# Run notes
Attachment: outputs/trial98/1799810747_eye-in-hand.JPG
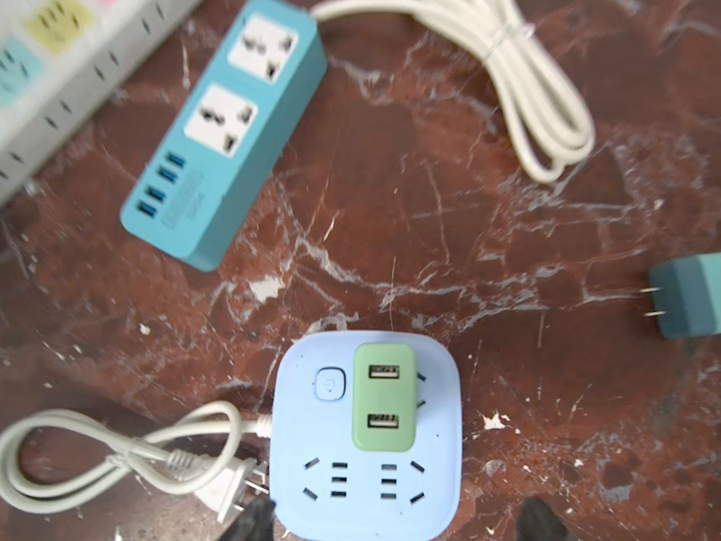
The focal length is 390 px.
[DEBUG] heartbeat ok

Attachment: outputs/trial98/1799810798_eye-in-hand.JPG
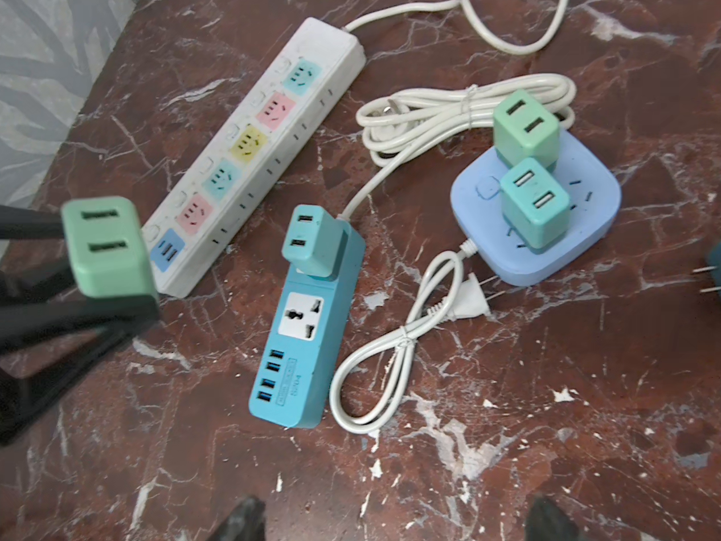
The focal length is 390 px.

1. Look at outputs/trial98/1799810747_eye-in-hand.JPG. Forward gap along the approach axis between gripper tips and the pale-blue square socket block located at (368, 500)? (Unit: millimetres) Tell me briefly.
68 mm in the pointing direction.
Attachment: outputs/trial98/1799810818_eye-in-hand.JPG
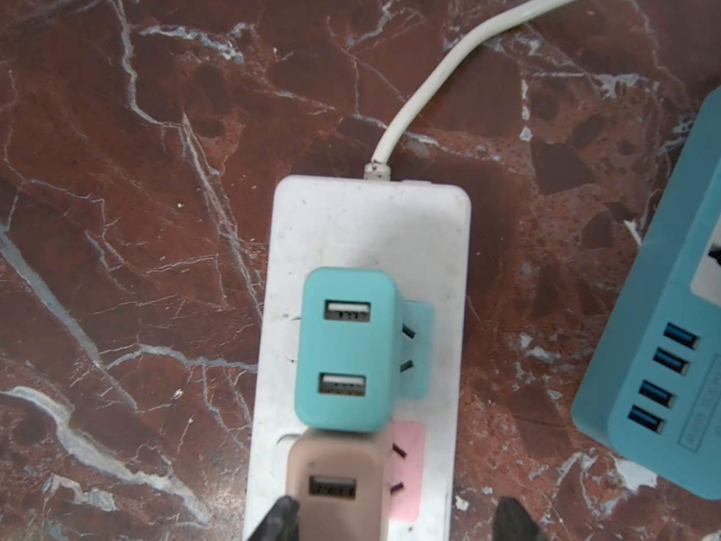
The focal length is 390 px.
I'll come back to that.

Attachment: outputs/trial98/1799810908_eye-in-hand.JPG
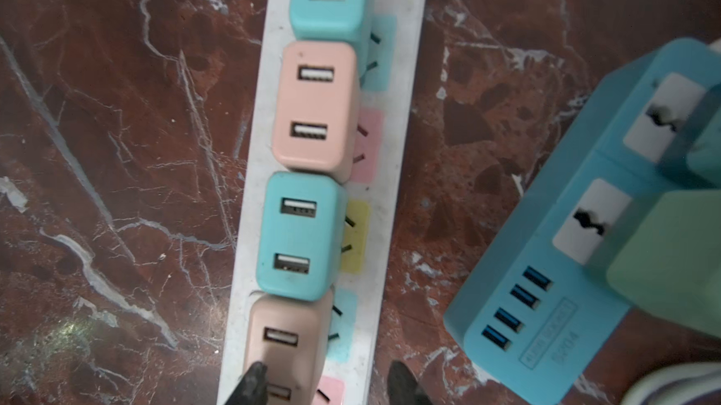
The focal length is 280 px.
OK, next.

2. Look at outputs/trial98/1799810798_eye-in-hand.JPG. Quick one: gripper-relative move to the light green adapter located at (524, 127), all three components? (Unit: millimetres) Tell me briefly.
Shift 88 mm right, 66 mm up and 200 mm forward.
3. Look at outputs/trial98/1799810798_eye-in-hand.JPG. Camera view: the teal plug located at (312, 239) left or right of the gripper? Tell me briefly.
Pretty sure it's left.
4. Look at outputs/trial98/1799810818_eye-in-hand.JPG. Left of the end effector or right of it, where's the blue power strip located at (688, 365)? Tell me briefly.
Looks like right.
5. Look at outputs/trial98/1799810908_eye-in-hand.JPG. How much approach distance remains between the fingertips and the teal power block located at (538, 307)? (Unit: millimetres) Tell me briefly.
Around 33 mm forward.
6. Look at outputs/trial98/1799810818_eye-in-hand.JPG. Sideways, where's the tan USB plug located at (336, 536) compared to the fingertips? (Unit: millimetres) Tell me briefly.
Maybe 13 mm left.
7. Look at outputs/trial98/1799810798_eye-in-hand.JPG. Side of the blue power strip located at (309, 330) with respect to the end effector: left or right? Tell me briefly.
From what I can see, left.
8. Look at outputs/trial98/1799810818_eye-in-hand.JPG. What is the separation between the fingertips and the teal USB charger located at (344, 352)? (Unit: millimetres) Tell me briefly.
About 39 mm from the teal USB charger located at (344, 352).
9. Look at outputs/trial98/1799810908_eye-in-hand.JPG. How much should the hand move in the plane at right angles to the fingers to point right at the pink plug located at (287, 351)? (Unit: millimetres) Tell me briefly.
11 mm left and 4 mm up.
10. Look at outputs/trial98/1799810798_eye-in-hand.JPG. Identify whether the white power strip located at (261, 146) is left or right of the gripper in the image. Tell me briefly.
Going by the photo, left.
